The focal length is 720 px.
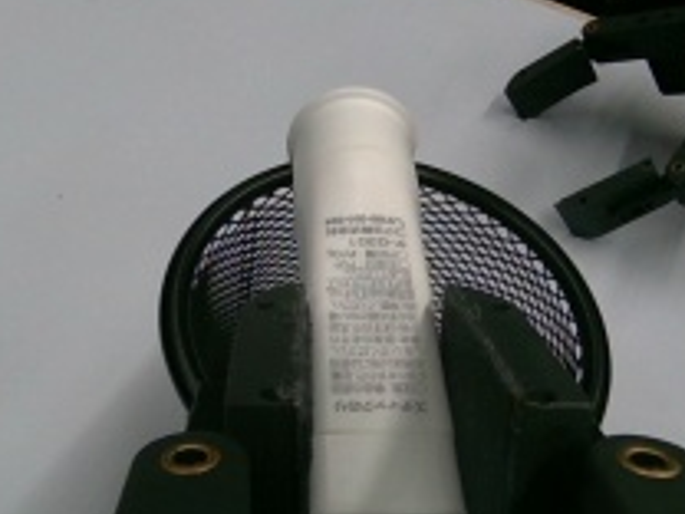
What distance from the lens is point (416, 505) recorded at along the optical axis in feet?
0.29

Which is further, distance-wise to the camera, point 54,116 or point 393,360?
point 54,116

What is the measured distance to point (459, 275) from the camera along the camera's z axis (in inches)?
6.91

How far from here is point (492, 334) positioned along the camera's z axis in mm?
90

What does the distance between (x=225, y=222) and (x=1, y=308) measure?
0.13m

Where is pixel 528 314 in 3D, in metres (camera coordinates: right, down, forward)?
(0.042, 0.013, 0.162)

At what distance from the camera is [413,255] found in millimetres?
132

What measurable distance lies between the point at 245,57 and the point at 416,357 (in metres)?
0.29

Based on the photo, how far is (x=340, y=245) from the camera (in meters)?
0.13

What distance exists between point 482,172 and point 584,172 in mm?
51

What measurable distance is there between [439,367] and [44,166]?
0.24 m

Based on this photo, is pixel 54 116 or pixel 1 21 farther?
pixel 1 21

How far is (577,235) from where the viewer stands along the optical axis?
310 mm

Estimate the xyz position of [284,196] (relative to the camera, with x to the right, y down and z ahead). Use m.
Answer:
(-0.013, -0.014, 0.165)

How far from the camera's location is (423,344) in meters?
0.11

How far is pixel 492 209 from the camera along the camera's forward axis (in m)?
0.17

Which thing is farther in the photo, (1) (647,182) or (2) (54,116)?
(2) (54,116)

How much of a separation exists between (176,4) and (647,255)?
27.2 cm

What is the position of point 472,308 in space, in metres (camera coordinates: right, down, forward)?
(0.017, 0.007, 0.097)

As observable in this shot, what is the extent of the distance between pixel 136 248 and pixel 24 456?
90 mm

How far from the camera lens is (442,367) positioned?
105 millimetres

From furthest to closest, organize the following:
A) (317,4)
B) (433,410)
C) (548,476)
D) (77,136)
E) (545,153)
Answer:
(317,4), (545,153), (77,136), (433,410), (548,476)

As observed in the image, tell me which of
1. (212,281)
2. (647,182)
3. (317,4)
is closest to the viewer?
(212,281)
